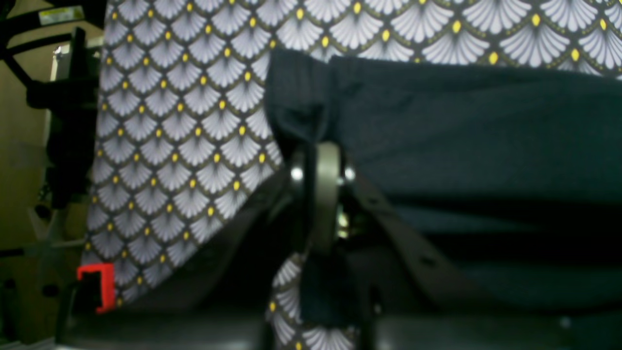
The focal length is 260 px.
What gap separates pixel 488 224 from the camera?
13.6 cm

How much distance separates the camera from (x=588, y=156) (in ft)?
0.43

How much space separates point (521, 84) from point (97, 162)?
319 millimetres

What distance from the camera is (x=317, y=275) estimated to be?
0.530 ft

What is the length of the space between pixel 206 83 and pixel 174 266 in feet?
0.47

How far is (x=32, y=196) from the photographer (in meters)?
1.43

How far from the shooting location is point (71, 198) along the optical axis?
0.86 meters

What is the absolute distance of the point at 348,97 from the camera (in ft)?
0.52

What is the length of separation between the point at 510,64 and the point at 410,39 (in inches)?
2.21

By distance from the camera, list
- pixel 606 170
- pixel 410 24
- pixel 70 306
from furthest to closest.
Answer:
pixel 70 306
pixel 410 24
pixel 606 170

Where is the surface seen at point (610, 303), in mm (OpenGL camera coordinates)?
(140, -59, -122)

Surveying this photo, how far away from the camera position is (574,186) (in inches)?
5.11

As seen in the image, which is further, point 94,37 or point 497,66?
point 94,37

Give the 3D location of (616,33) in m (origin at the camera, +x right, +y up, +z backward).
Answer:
(0.151, 0.073, -0.129)

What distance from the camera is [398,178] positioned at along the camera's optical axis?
0.15 metres

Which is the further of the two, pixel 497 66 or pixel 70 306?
pixel 70 306

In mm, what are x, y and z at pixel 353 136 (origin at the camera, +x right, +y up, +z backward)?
(22, 25, -157)

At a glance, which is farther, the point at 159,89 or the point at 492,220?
the point at 159,89

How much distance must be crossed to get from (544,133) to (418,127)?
2.48 inches

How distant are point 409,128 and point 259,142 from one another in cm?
10.0

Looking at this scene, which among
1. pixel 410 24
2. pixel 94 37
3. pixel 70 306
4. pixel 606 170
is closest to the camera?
pixel 606 170

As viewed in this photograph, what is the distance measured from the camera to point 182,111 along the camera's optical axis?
8.24 inches

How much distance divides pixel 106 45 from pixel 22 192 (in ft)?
6.34
